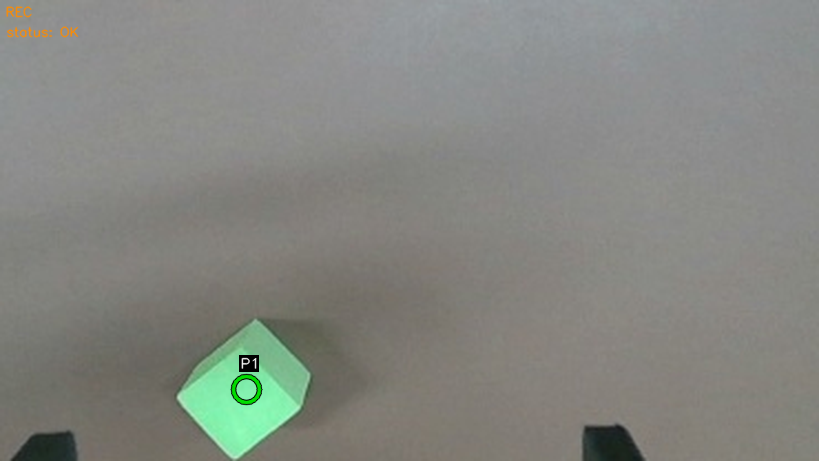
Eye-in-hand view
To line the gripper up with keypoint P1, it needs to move 8.1 centimetres to the left.
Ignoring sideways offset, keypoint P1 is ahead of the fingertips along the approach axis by 38.8 centimetres.
